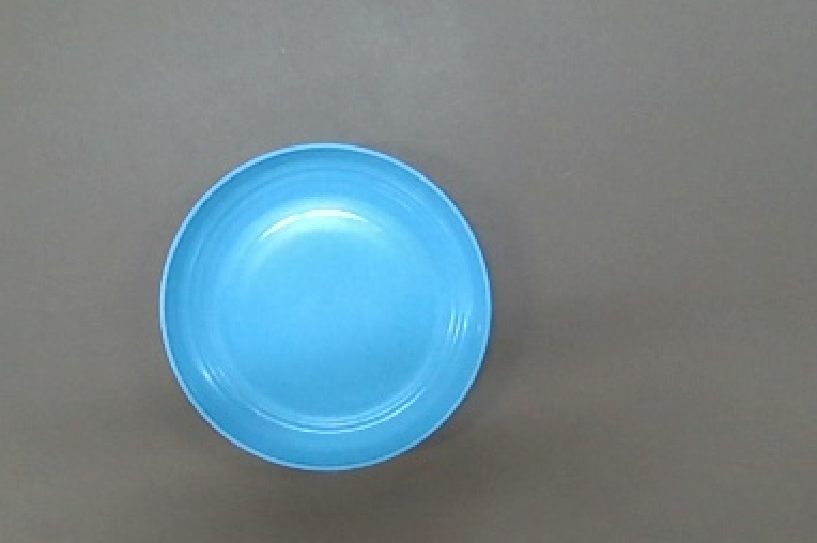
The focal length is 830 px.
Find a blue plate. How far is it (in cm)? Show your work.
Location: (326, 304)
Edges: (209, 190), (441, 423)
Span in the image = √((441 - 209)² + (423 - 190)²) = 329 px
Actual span ≈ 19.7 cm
Depth = focal length · actual span / span in the image = 830 · 19.7 / 329 = 49.7 cm
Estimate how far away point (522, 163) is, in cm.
50.5
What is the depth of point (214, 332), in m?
0.510
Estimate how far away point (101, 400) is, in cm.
52.8
